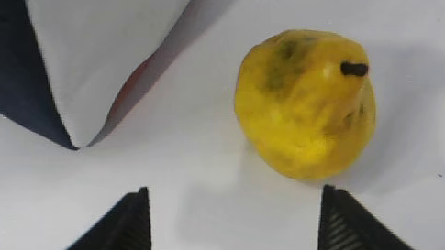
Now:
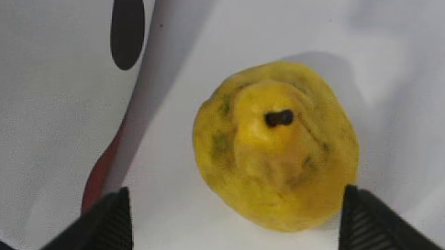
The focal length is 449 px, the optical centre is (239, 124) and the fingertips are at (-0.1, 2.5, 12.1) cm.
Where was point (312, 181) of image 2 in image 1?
[342, 136]
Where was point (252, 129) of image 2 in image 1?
[325, 71]
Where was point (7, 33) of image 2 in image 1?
out of view
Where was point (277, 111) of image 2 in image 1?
[353, 63]
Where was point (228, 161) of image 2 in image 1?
[276, 97]
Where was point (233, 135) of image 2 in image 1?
[294, 74]
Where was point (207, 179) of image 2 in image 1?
[240, 112]
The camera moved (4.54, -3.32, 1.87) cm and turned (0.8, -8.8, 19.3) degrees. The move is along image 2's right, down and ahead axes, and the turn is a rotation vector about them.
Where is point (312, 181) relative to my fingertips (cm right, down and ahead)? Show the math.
In image 1: (342, 136)
Lens distortion: small
With the camera's turn undone = (342, 136) rotated by (-0.8, 8.8, -19.3) degrees = (416, 95)
Shift in x = 416 - 312 = 104 px
Pixels from centre = 416 - 239 = 177 px
Depth = (focal length * move right - pixels from centre * move ahead) / shift = (449 * 4.54 - 177 * 1.87) / 104 = (2038.46 - 330.99) / 104 = 1707.47 / 104 = 16.4 cm
Right of the camera = (x - centre x) * depth / focal length = (312 - 239) * 16.4 / 449 = 2.7 cm
Down from the camera = (y - centre y) * depth / focal length = (181 - 124) * 16.4 / 449 = 2.1 cm
Offset = (right, down, depth) - fingertips = (2.7, 2.1, 16.4) - (-0.1, 2.5, 12.1) = (2.8, -0.4, 4.3) cm
Between the fingers? no
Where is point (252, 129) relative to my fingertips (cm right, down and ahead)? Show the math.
In image 1: (325, 71)
Lens distortion: small
With the camera's turn undone = (325, 71) rotated by (-0.8, 8.8, -19.3) degrees = (375, 37)
Shift in x = 375 - 252 = 123 px
Pixels from centre = 375 - 239 = 136 px
Depth = (focal length * move right - pixels from centre * move ahead) / shift = (449 * 4.54 - 136 * 1.87) / 123 = (2038.46 - 254.32) / 123 = 1784.14 / 123 = 14.5 cm
Right of the camera = (x - centre x) * depth / focal length = (252 - 239) * 14.5 / 449 = 0.4 cm
Down from the camera = (y - centre y) * depth / focal length = (129 - 124) * 14.5 / 449 = 0.2 cm
Offset = (right, down, depth) - fingertips = (0.4, 0.2, 14.5) - (-0.1, 2.5, 12.1) = (0.5, -2.3, 2.4) cm
Between the fingers? no
